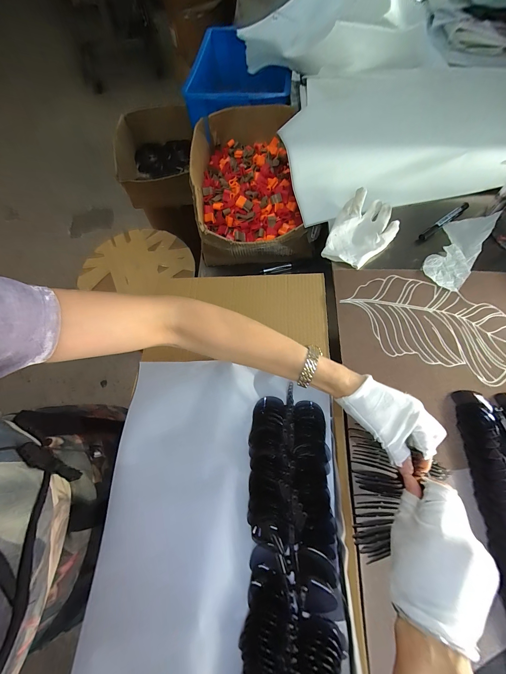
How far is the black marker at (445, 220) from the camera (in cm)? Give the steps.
Opposite edges: (416, 241), (469, 204)
True span parallel to the image plane ≈ 12.5 cm
Span in the image = √((469 - 416)² + (241 - 204)²) = 65 px
Focal length ≈ 250 px
Distance = focal length × true span / span in the image = 250 × 12.5 / 65 = 48.1 cm
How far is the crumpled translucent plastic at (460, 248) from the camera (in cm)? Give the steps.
Opposite edges: (496, 212), (454, 291)
True span parallel to the image plane ≈ 16.5 cm
Span in the image = √((496 - 454)² + (291 - 212)²) = 89 px
Distance = focal length × true span / span in the image = 250 × 16.5 / 89 = 46.3 cm
